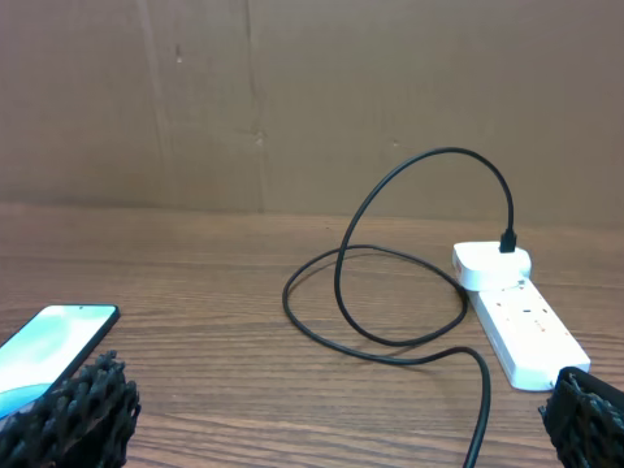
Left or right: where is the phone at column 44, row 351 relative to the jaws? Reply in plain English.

For alignment with the phone at column 44, row 351, the direction of travel is left.

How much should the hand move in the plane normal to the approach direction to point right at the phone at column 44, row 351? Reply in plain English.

The in-plane displacement from the gripper axis to the phone at column 44, row 351 amounts to 25.9 cm to the left and 16.8 cm down.

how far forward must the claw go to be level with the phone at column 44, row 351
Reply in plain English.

Projected onto the approach axis, the distance from the fingertips to the phone at column 44, row 351 comes to 20.7 cm.

